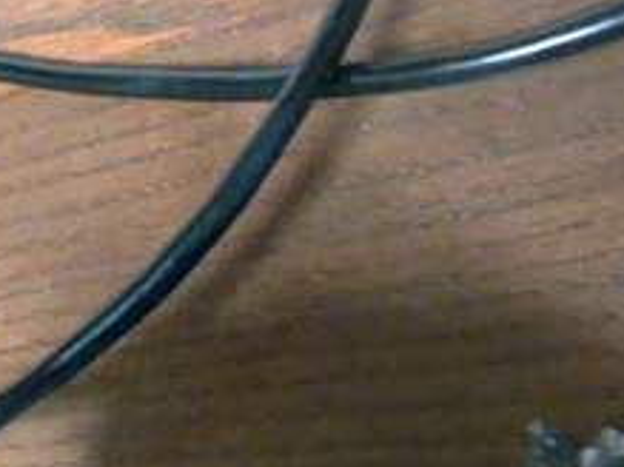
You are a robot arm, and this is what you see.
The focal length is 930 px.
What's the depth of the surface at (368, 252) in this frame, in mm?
123 millimetres

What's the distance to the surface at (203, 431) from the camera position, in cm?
12.4 centimetres

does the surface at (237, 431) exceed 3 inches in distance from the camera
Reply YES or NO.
YES

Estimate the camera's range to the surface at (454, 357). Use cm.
11.4 centimetres

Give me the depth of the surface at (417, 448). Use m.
0.112 metres

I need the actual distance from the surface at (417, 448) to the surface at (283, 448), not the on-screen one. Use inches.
0.7 inches

